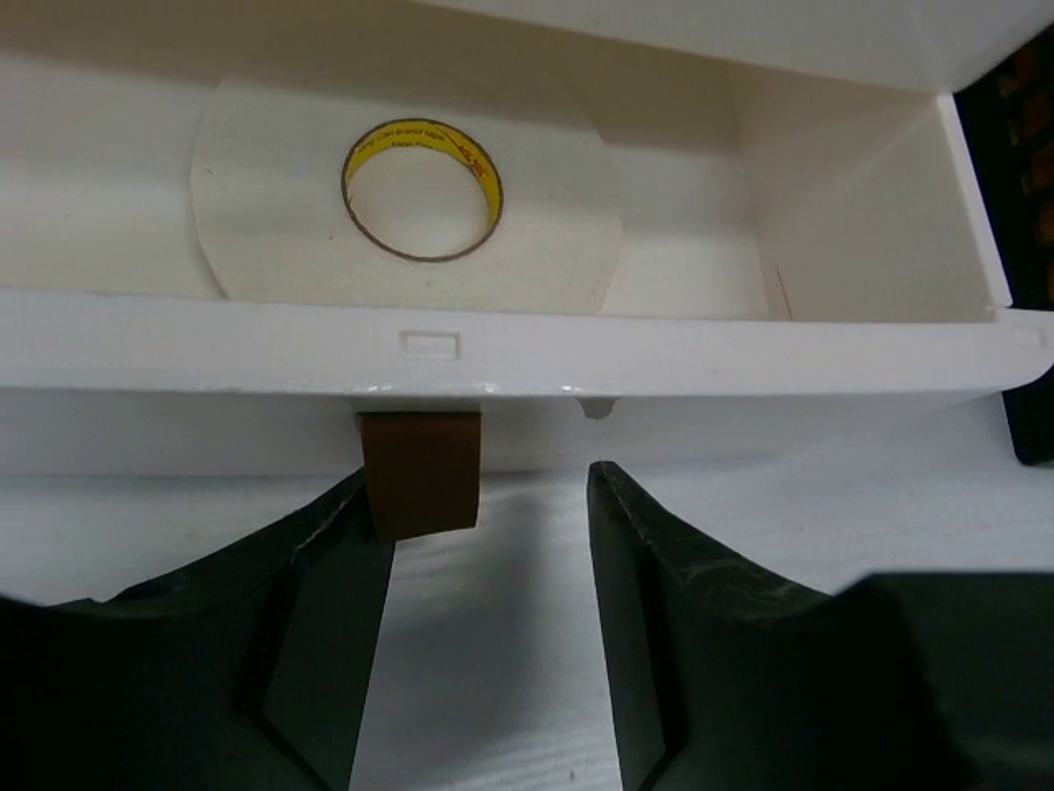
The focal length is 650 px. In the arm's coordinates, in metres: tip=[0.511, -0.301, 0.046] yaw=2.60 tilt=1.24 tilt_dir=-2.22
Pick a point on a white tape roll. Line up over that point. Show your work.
White tape roll: at (284, 122)
Spot straight below the gripper: (491, 474)
Offset right in the image: about -0.056 m
Offset up in the image: about 0.096 m
Image right, in the arm's axes = (cos(yaw), sin(yaw)) = (cos(2.60), sin(2.60)) = (-0.857, 0.516)
Image up, in the arm's axes = (-sin(yaw), cos(yaw)) = (-0.516, -0.857)
Move = offset right * image right + offset up * image up = -0.056 * (-0.857, 0.516) + 0.096 * (-0.516, -0.857) = (-0.002, -0.111) m
New position = tip + move = (0.511, -0.301) + (-0.002, -0.111) = (0.509, -0.412) m
Distance to move = sqrt((-0.002)^2 + (-0.111)^2) = 0.111 m
Lined up before the move (within 0.02 m)? 0.111 >= 0.02, so no
